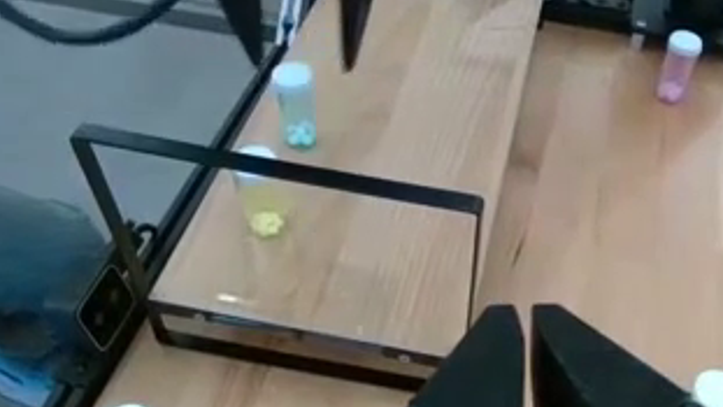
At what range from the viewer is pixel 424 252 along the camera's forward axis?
0.491 m

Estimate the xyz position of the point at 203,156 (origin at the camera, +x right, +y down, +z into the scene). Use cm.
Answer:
(-7.4, -2.2, 37.5)

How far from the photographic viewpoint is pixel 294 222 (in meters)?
0.515

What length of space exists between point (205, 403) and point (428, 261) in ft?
0.546

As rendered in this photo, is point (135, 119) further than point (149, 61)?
No

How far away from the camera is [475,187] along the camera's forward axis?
0.526 metres

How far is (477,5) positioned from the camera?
0.674 meters

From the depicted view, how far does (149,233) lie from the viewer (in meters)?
0.559

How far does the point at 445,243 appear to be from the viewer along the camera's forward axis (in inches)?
19.52

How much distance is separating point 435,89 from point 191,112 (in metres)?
1.542

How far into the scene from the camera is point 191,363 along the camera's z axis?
1.659 feet

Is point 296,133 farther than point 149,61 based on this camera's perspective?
No

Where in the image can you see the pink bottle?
(675, 73)

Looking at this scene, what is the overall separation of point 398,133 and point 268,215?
120mm

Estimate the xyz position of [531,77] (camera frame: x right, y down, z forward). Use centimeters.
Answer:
(15.7, -11.5, 67.2)

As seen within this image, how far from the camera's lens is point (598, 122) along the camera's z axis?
0.627 metres

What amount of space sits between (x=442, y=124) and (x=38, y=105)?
1.789 metres

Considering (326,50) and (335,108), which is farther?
(326,50)
